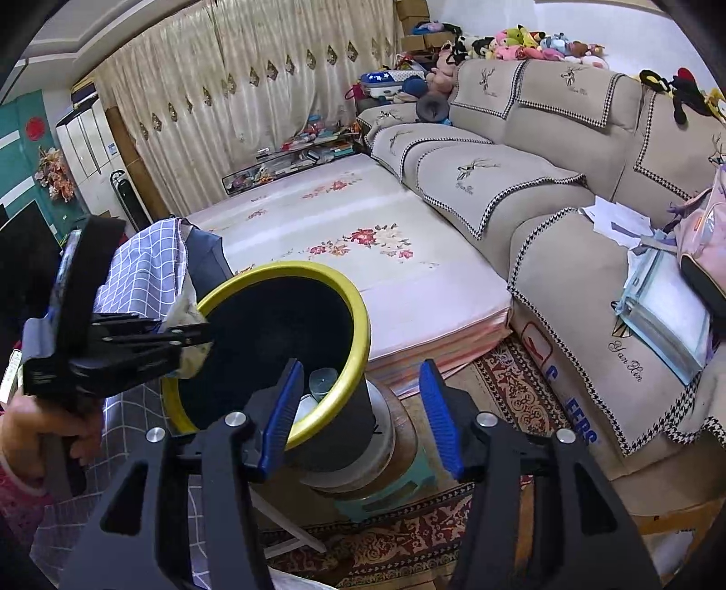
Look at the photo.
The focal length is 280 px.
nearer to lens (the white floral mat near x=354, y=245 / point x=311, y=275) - point x=311, y=275
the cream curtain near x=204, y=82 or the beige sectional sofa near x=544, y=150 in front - the beige sectional sofa
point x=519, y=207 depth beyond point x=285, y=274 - 15.2 in
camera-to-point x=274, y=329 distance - 14.4 in
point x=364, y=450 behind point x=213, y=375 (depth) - 3.1 in
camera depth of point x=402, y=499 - 23.0 in
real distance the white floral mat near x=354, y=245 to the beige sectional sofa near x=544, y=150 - 40.1 in
